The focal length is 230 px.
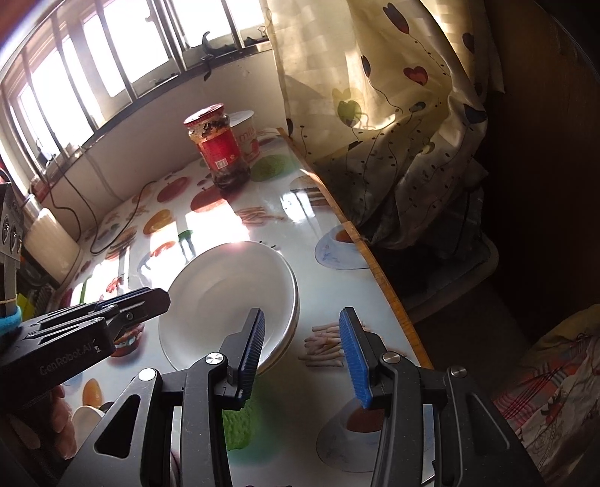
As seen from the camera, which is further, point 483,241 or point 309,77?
point 483,241

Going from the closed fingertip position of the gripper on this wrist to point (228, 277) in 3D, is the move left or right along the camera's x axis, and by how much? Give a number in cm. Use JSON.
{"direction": "left", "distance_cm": 5.9}

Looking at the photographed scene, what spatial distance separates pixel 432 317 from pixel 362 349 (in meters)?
0.568

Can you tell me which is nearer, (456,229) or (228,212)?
(228,212)

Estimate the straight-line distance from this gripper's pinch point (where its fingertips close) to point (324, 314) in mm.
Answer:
64

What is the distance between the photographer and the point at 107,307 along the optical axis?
10.4 cm

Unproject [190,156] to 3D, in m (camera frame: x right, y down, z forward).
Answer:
(-0.281, -0.251, 0.505)

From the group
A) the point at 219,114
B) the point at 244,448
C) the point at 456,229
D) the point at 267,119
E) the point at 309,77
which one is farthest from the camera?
the point at 267,119

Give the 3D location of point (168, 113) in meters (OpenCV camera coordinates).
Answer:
(-0.316, -0.339, 0.409)

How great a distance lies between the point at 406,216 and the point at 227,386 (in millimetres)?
423

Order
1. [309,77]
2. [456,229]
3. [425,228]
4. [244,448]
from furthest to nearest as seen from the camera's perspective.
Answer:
[456,229], [425,228], [309,77], [244,448]

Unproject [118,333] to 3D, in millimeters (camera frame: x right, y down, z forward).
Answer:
(-105, 46, 97)

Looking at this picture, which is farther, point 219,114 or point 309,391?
point 219,114

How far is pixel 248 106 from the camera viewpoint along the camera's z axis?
0.463 m

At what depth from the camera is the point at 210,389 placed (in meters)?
0.061

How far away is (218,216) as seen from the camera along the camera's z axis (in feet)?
1.043

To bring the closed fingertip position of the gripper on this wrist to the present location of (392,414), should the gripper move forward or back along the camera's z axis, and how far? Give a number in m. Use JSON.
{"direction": "back", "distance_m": 0.079}

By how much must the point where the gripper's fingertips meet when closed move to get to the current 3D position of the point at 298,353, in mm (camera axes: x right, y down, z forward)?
(-2, 43, 44)

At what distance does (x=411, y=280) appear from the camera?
520 mm

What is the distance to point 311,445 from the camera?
0.408ft

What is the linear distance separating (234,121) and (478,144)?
0.444m

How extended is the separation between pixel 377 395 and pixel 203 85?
602 mm

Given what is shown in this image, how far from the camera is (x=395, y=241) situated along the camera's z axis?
1.452ft

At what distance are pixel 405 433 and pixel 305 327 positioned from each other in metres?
0.146

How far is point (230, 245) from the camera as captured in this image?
0.178m

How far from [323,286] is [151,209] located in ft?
1.341

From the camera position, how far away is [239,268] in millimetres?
177
